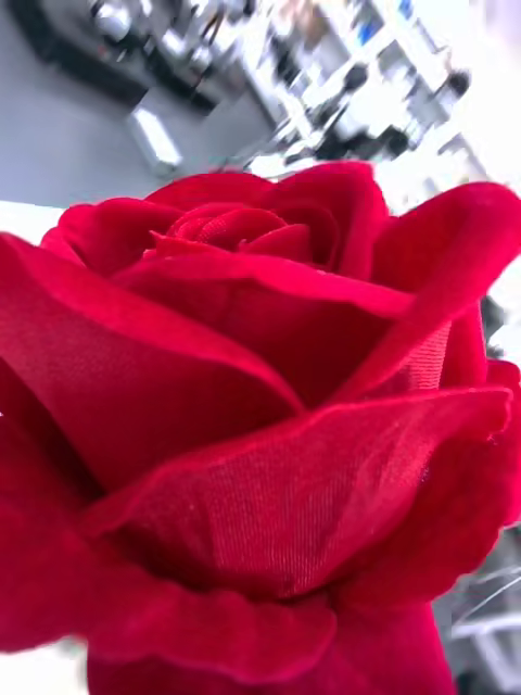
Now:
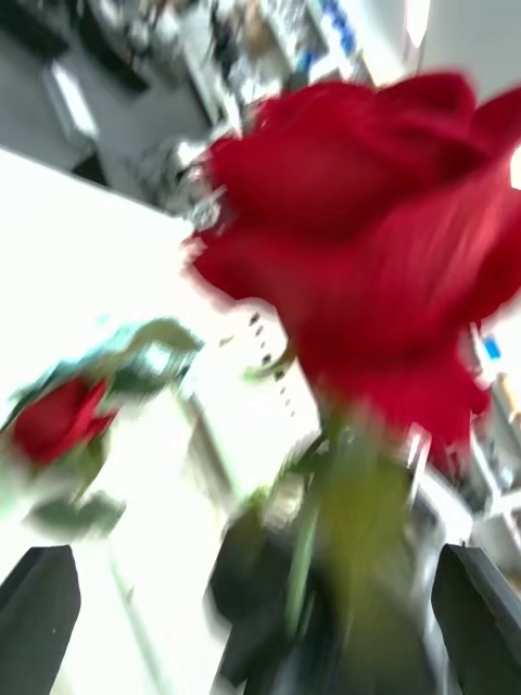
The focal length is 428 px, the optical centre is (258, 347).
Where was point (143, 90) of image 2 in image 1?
[211, 107]
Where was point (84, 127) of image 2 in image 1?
[166, 157]
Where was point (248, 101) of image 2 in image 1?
[311, 104]
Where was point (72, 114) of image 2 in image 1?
[155, 148]
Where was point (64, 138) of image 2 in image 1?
[151, 170]
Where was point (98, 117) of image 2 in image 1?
[175, 144]
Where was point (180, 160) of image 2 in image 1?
[256, 173]
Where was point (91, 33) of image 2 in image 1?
[161, 68]
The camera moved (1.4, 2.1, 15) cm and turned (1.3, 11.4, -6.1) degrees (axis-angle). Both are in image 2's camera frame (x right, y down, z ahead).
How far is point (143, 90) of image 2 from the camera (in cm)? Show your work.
Match in image 1: (211, 107)
Lens distortion: small
Without the rotation = (211, 107) rotated by (-1.3, -11.4, 6.1) degrees = (150, 103)
Shift in y = 103 - 90 = 13 px
Pixels from centre = 103 - 347 = -244 px
Depth = (focal length · move down - pixels from centre · move ahead) / shift = (428 · 2.1 - (-244) · 15) / 13 = (898.8 - (-3660)) / 13 = 4558.8 / 13 = 350.7 cm
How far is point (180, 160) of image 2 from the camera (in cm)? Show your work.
Match in image 1: (256, 173)
Lens distortion: small
Without the rotation = (256, 173) rotated by (-1.3, -11.4, 6.1) degrees = (189, 178)
Shift in y = 178 - 160 = 18 px
Pixels from centre = 178 - 347 = -169 px
Depth = (focal length · move down - pixels from centre · move ahead) / shift = (428 · 2.1 - (-169) · 15) / 18 = (898.8 - (-2535)) / 18 = 3433.8 / 18 = 190.8 cm
